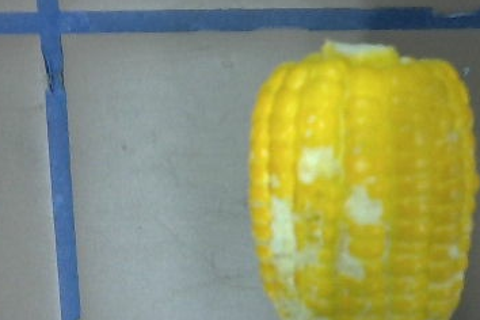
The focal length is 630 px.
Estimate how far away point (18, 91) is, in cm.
29.6
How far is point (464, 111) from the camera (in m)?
0.131
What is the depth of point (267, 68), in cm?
29.2
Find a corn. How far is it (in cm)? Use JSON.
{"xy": [365, 178], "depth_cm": 11.7}
